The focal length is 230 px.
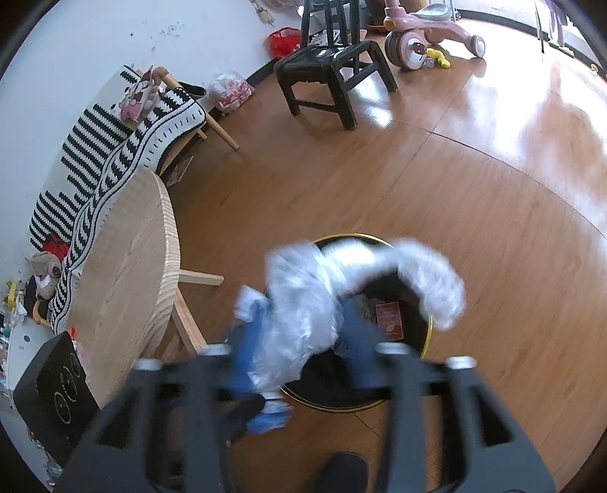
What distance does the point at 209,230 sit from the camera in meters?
0.961

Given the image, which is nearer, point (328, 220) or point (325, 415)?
point (325, 415)

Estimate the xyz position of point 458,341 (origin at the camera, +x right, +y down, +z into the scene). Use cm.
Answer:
(34.0, 20.8, 40.2)

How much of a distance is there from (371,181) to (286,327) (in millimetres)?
668

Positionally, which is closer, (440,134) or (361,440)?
(361,440)

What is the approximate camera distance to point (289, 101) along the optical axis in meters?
1.002

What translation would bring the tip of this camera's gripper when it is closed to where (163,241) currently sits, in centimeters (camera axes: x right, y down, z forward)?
(-14.9, -4.3, 8.2)

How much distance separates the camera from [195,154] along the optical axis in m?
1.459

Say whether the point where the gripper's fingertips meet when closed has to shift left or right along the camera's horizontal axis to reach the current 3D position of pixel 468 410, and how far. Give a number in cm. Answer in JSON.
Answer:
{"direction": "right", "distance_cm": 4.8}

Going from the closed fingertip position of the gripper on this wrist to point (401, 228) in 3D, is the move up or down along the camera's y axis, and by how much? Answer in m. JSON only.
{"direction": "up", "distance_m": 0.088}

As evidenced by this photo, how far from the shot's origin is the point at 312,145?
886mm

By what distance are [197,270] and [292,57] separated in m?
1.069

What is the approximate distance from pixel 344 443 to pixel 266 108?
5.390ft

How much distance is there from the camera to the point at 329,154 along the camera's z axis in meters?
0.820

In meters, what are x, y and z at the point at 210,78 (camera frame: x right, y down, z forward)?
(-0.751, -1.348, 1.364)

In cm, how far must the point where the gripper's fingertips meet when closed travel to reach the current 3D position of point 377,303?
40.1

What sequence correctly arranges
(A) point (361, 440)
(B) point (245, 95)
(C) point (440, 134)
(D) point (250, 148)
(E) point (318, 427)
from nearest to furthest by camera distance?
(A) point (361, 440)
(E) point (318, 427)
(C) point (440, 134)
(D) point (250, 148)
(B) point (245, 95)

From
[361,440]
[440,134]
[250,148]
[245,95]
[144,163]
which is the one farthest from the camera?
[245,95]

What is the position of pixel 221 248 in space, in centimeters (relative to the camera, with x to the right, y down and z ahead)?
(-32.7, 0.2, 87.0)

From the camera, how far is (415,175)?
623 mm

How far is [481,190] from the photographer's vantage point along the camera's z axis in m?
0.504

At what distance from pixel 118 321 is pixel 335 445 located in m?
0.532

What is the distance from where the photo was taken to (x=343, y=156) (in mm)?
782

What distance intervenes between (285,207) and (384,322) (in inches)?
20.35

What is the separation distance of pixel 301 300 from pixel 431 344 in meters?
0.468

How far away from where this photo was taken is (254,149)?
1083 millimetres

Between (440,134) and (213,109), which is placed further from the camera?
(213,109)
